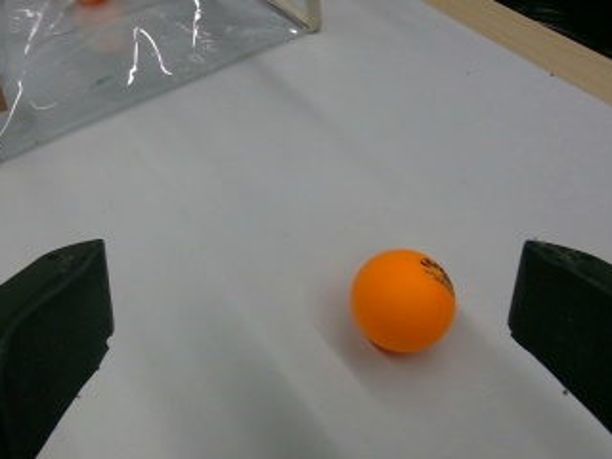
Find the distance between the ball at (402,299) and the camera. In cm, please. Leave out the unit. 15.2
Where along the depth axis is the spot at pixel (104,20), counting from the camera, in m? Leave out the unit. 0.308
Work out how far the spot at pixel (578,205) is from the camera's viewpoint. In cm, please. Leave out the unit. 23.3
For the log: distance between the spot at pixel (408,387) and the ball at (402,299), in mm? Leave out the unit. 41
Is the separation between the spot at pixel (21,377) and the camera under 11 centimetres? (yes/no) Yes.
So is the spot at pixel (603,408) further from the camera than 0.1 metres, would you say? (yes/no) No.
